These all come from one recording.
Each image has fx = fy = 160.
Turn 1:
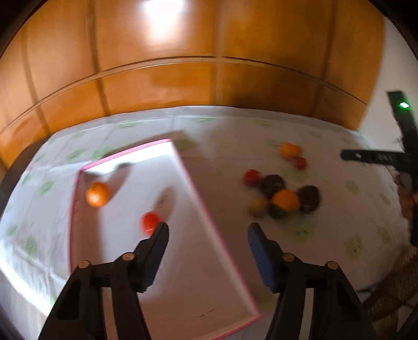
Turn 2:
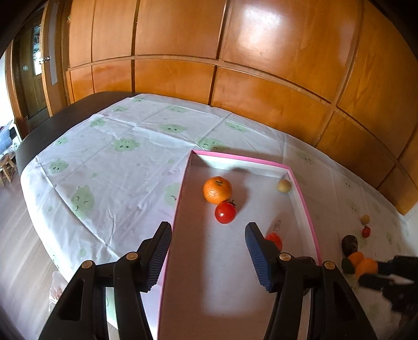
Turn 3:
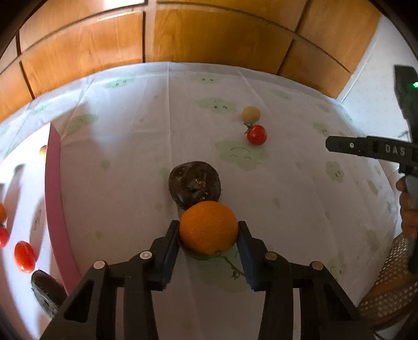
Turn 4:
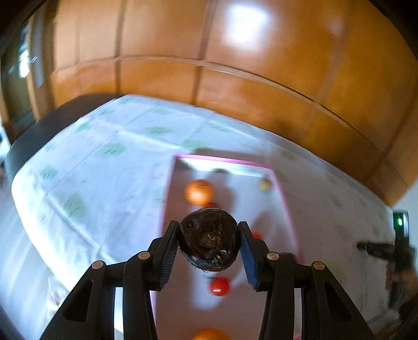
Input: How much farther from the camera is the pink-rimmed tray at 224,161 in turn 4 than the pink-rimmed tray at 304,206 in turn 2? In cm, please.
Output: 7.2 cm
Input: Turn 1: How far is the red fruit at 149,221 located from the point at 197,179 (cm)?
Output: 10.7 cm
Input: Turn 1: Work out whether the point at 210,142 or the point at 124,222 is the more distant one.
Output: the point at 210,142
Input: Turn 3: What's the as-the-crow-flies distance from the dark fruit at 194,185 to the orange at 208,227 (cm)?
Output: 3.9 cm
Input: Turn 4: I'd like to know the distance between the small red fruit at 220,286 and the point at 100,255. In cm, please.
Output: 15.3 cm
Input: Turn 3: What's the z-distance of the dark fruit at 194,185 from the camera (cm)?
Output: 12.2 cm
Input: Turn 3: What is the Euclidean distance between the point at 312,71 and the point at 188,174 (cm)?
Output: 57.1 cm
